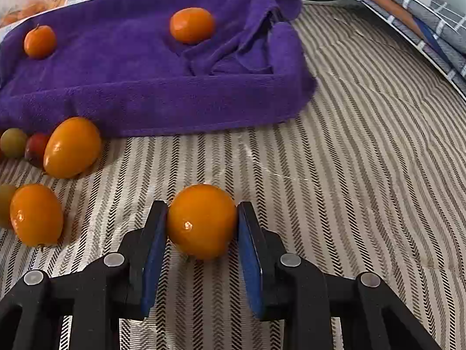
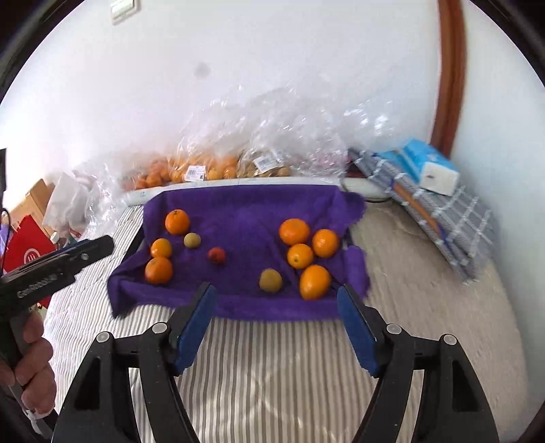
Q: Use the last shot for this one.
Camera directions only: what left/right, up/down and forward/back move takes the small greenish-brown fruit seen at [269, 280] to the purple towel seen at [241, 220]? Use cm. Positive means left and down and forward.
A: (+4.8, -7.4, +9.2)
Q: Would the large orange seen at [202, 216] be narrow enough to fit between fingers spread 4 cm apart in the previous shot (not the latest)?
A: yes
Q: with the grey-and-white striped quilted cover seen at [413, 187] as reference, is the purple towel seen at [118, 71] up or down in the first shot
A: up
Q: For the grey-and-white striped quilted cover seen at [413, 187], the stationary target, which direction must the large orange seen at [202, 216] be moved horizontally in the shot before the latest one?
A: right
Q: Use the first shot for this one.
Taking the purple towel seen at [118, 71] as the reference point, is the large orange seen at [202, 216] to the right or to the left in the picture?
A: right
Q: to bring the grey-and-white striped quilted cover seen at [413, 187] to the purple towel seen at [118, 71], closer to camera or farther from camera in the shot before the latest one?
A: farther
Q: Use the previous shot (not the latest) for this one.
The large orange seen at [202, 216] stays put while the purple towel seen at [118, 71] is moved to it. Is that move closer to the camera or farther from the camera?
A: closer
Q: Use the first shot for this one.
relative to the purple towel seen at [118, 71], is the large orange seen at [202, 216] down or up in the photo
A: down
